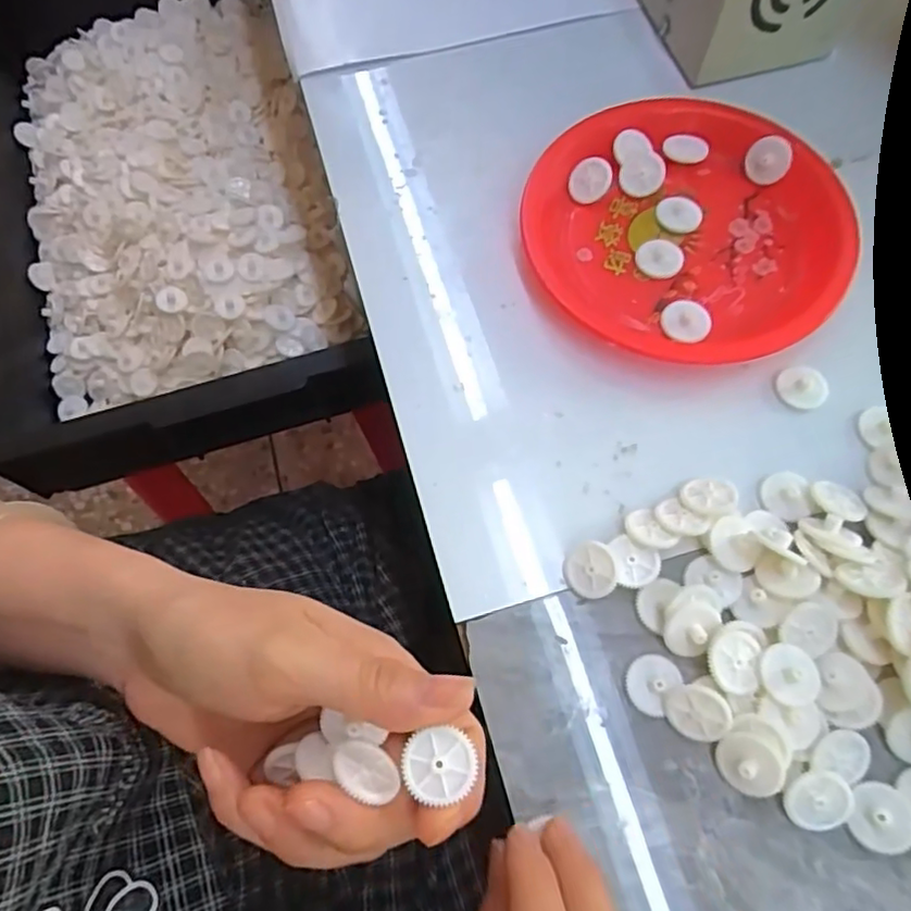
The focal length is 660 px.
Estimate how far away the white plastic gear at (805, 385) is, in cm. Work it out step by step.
Opposite edges: (774, 387), (829, 387)
Physical span ≈ 2.4 cm
Span in the image = 829 - 774 = 55 px
Distance = focal length × physical span / span in the image = 660 × 2.4 / 55 = 28.8 cm
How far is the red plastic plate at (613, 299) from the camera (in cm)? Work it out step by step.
Opposite edges: (519, 229), (860, 229)
Physical span ≈ 16.7 cm
Span in the image = 860 - 519 = 341 px
Distance = focal length × physical span / span in the image = 660 × 16.7 / 341 = 32.3 cm
